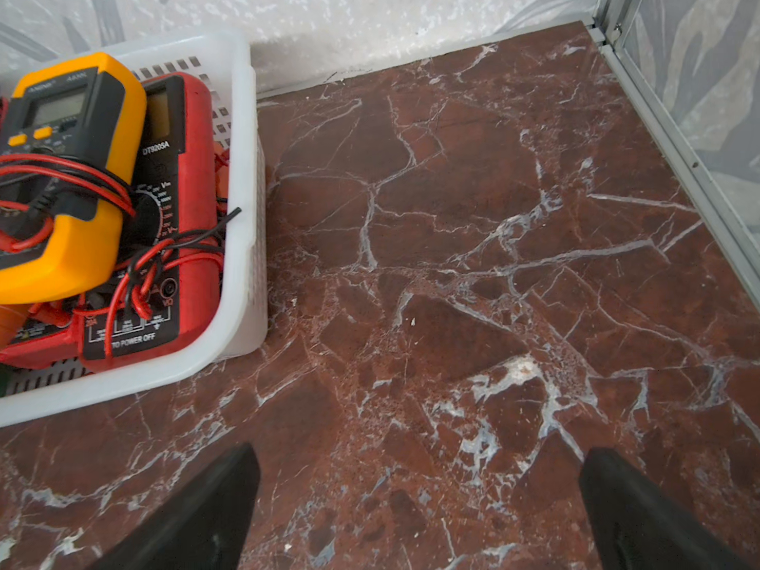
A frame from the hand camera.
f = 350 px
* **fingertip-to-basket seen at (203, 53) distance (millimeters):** 336
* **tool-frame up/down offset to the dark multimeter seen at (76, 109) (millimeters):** up by 73
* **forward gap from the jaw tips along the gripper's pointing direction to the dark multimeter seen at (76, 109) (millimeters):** 158
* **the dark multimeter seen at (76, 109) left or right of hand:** left
